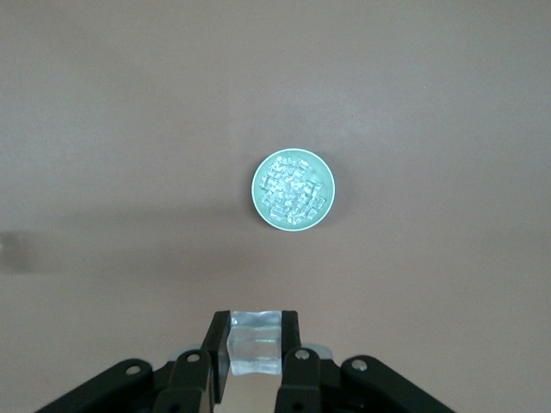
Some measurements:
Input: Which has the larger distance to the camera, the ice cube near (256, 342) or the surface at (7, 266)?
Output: the surface at (7, 266)
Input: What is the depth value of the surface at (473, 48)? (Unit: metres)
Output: 0.558 metres
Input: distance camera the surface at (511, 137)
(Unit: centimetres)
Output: 58.0 centimetres
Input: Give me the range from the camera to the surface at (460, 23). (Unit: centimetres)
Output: 55.2 centimetres
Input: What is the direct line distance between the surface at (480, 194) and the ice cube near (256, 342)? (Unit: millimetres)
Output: 594 millimetres
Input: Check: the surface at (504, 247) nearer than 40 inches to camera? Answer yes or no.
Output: yes
